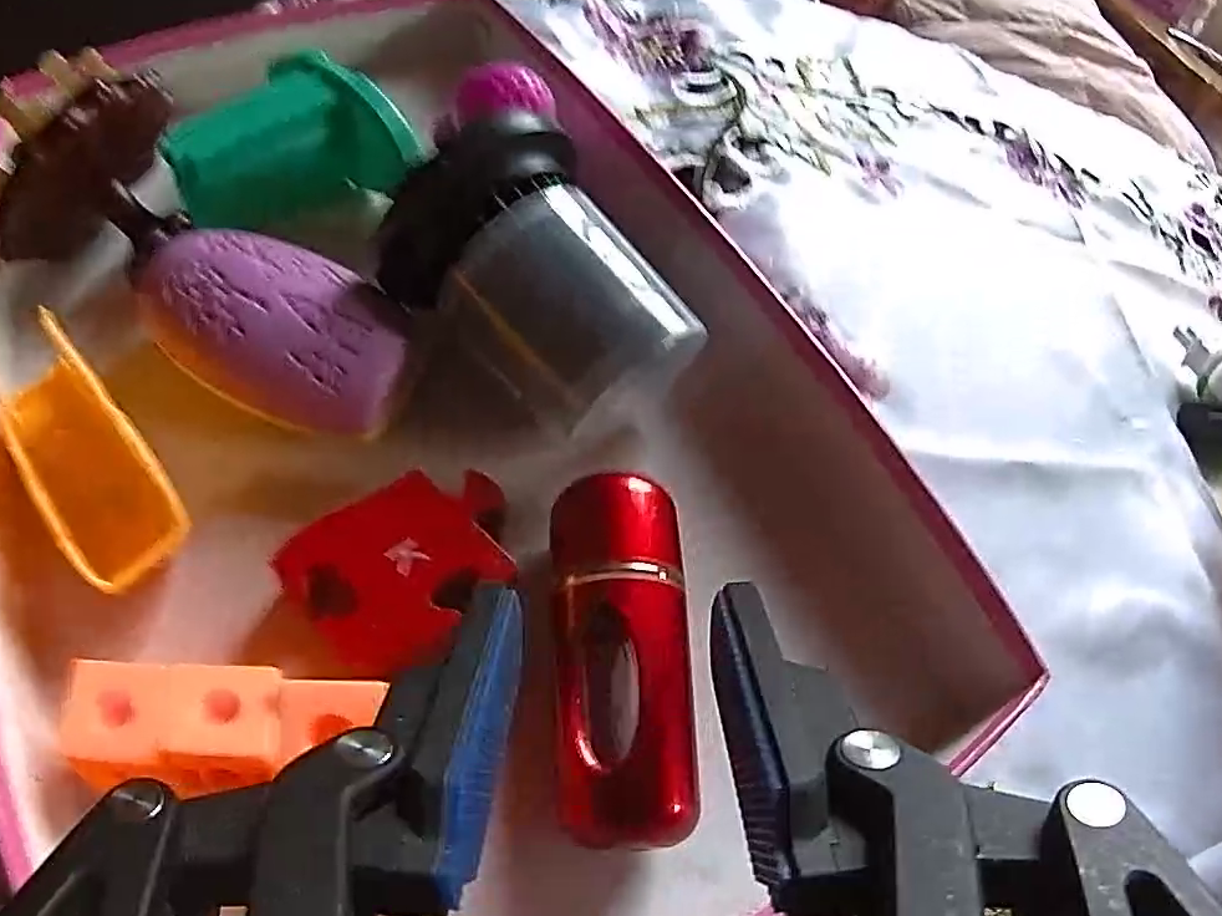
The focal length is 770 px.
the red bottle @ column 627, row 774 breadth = 2.3 centimeters.
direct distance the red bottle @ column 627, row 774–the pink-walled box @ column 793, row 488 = 9.2 centimeters.
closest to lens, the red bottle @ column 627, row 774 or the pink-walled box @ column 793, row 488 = The red bottle.
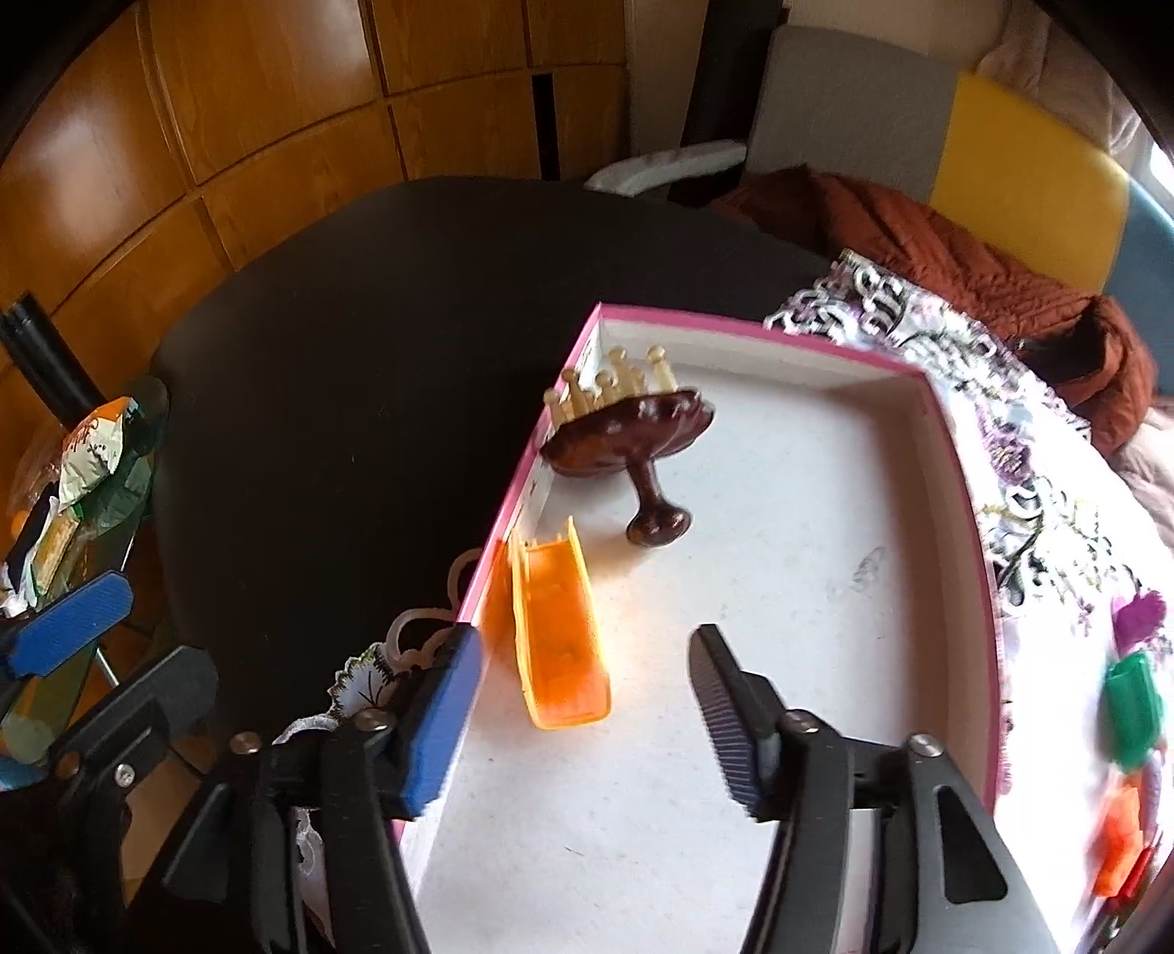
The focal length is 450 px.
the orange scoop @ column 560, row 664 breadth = 2.4 centimeters.
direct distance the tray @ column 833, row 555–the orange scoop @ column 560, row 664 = 11.8 centimeters.
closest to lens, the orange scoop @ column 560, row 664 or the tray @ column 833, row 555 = The orange scoop.
